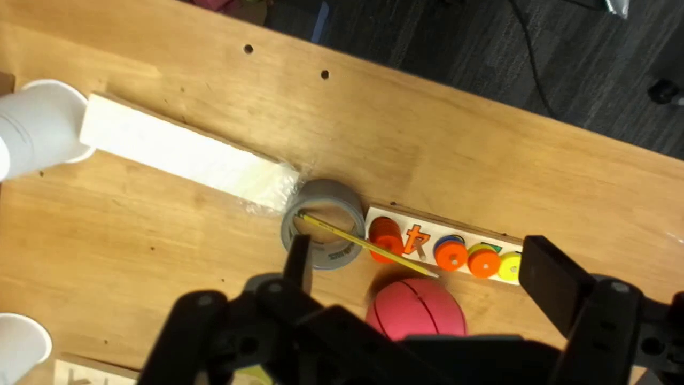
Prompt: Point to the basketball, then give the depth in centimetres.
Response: column 419, row 310, 41 cm

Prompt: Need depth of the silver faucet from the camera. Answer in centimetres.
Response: I can't answer that: there isn't a silver faucet in the photo.

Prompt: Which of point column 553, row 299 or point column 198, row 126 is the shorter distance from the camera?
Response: Point column 553, row 299

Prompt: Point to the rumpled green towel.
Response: The camera can't see the rumpled green towel from here.

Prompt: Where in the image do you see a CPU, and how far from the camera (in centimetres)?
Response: There isn't a CPU in this view.

